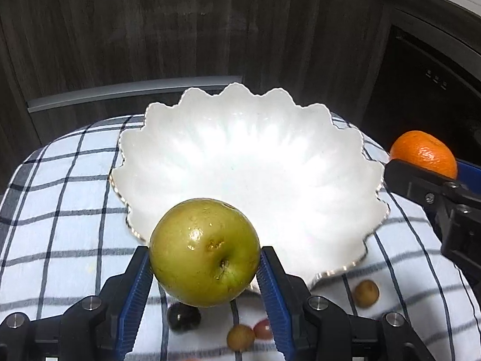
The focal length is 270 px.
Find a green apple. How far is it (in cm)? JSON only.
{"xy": [203, 246], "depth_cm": 9.7}
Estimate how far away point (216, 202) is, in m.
0.113
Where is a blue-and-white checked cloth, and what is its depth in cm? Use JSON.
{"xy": [60, 237], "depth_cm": 25.9}
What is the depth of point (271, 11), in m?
0.513
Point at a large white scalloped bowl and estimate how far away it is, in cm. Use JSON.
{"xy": [273, 157], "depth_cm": 34.5}
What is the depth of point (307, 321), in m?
0.069
